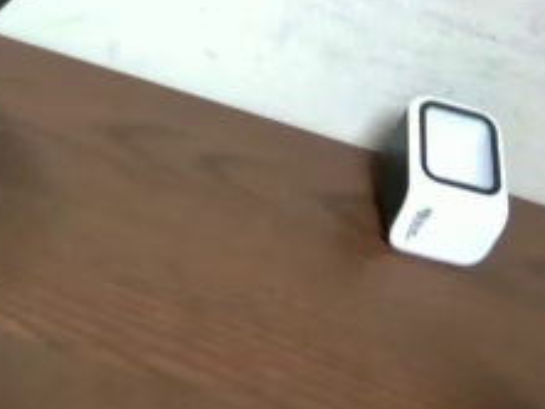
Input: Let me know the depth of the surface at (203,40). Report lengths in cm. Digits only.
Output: 74.9
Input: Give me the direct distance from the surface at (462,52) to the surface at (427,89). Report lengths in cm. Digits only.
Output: 4.3
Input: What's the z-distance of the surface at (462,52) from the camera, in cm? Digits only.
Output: 75.5
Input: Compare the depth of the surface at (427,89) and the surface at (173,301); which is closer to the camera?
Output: surface at (173,301)
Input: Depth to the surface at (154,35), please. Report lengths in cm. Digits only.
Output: 74.5
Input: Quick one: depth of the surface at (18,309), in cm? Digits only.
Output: 50.6
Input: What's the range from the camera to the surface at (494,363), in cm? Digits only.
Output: 64.7
